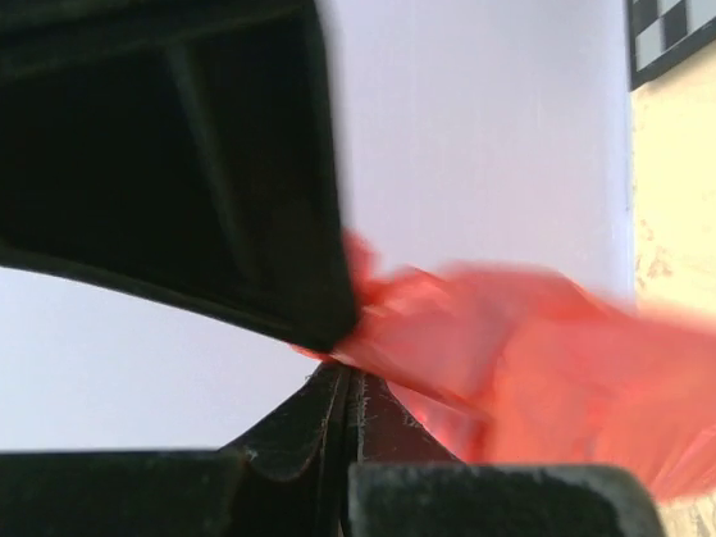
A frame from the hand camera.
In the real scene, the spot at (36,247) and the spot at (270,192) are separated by 41 mm, point to point.
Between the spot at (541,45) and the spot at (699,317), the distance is 347 mm.
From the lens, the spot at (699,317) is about 441 mm away.
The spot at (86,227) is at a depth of 87 mm.
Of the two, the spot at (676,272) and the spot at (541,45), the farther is the spot at (541,45).
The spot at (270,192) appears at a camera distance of 100 mm.
